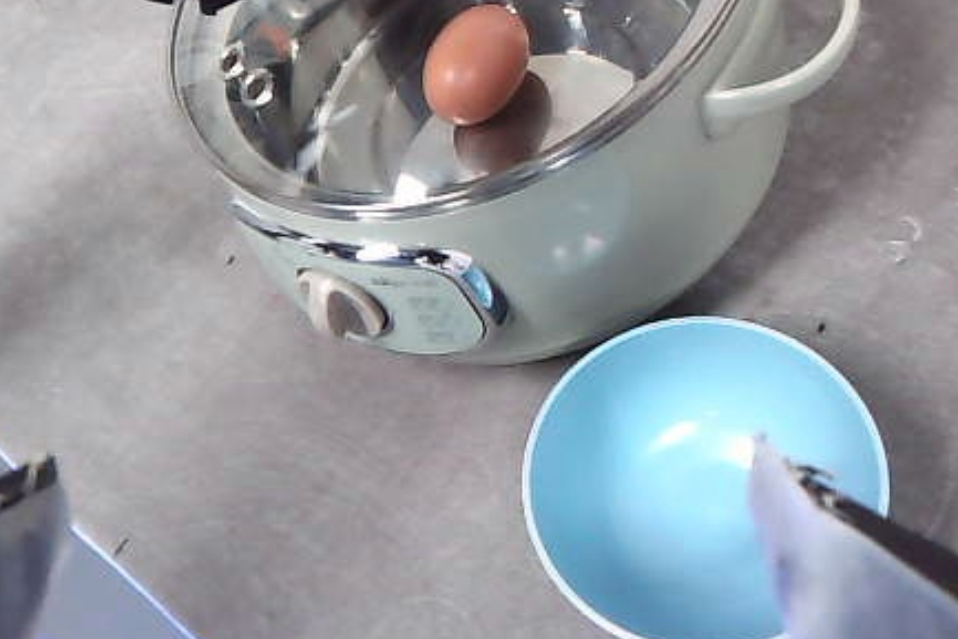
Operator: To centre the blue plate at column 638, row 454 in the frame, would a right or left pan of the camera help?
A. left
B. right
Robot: B. right
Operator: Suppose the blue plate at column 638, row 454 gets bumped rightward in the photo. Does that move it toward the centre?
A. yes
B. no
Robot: B. no
